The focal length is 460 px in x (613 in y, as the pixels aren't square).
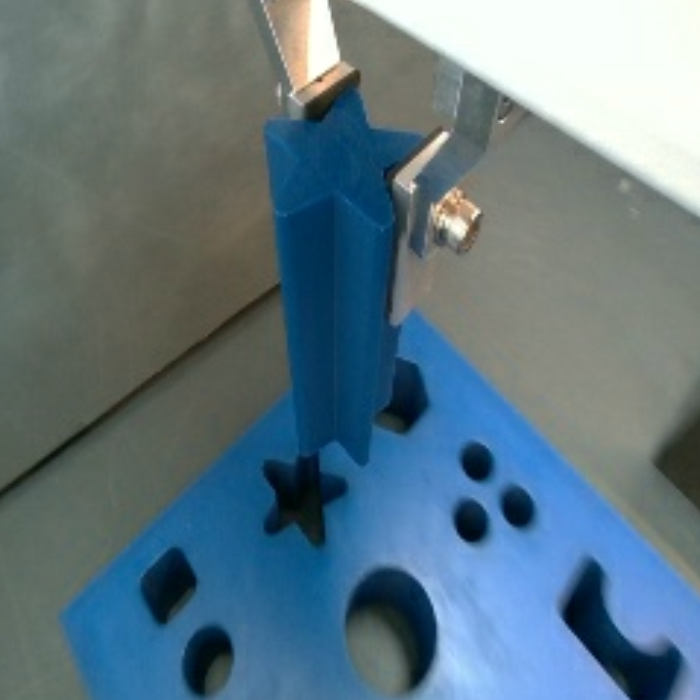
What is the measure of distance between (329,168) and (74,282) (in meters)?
0.237

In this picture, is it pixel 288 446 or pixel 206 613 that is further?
pixel 288 446

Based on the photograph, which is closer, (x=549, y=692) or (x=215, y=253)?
(x=549, y=692)

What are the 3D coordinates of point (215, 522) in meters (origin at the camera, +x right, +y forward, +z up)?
(-0.068, 0.230, -0.066)

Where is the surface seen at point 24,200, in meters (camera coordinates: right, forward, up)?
(-0.198, 0.269, 0.068)

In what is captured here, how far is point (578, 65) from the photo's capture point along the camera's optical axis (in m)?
0.070

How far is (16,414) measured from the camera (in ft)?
0.896

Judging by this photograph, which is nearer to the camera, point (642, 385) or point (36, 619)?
point (36, 619)

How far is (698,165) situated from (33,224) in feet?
1.055

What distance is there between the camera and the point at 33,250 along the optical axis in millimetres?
272

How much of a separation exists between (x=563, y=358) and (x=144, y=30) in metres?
0.347

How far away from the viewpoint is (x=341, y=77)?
0.133m

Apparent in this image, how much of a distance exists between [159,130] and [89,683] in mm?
249

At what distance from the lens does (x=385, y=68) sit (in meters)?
0.401

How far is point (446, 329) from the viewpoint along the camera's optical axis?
1.189 ft

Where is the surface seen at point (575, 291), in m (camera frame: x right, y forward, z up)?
(0.189, 0.390, 0.037)

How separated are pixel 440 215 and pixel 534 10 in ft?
0.149

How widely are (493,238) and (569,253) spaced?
6.7cm

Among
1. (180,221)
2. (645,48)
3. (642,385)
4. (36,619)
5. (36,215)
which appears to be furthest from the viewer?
(642,385)

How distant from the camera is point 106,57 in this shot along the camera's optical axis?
0.287m

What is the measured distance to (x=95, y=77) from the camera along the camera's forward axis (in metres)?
0.284

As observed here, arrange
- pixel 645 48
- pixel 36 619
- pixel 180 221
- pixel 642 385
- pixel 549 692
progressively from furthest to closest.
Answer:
1. pixel 642 385
2. pixel 180 221
3. pixel 36 619
4. pixel 549 692
5. pixel 645 48

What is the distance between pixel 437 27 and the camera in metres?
0.084
